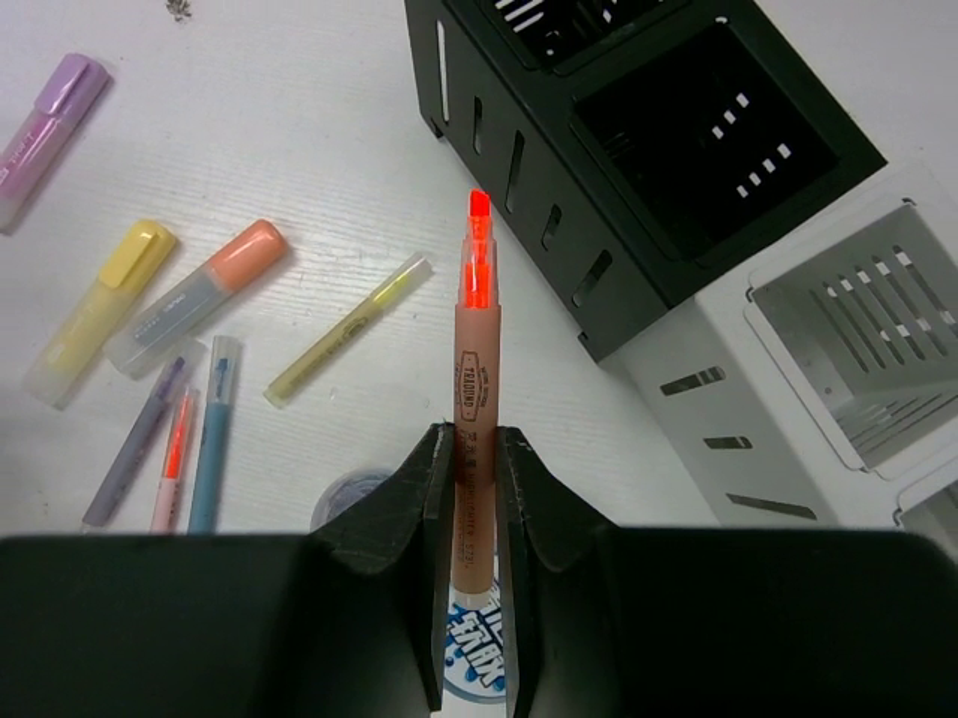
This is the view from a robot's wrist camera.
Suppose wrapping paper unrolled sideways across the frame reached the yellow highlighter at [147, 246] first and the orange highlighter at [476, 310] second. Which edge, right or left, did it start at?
Left.
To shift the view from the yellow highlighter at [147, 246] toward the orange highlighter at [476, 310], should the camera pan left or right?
Right.
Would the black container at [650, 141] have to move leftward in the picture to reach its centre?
Yes.
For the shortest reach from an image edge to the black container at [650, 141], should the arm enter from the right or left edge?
Right.
